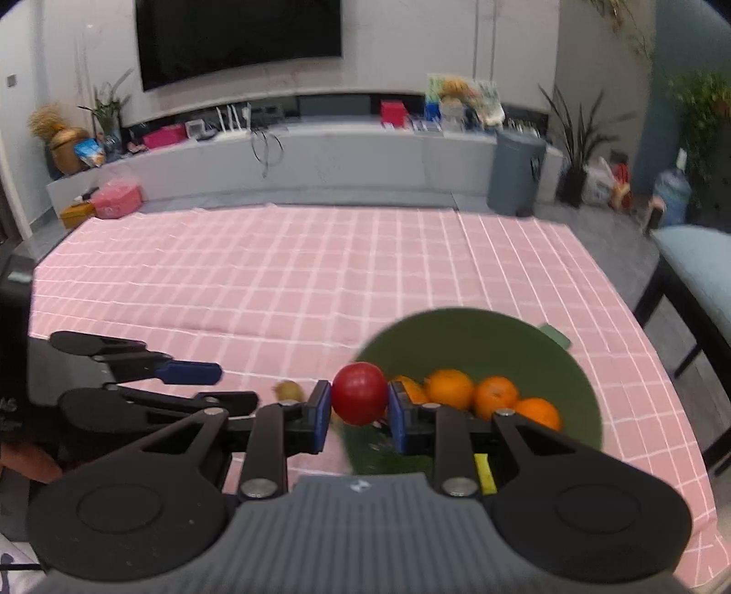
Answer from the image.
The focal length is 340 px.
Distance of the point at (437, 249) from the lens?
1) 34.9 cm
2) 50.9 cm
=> 2) 50.9 cm
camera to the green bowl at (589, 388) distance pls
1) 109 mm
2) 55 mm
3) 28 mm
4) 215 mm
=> 4) 215 mm
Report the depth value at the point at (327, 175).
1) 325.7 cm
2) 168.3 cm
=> 2) 168.3 cm
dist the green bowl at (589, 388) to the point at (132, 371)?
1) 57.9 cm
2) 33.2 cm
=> 2) 33.2 cm
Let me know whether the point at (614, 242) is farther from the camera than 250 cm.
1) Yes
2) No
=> 2) No
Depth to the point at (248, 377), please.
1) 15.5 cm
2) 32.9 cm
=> 2) 32.9 cm
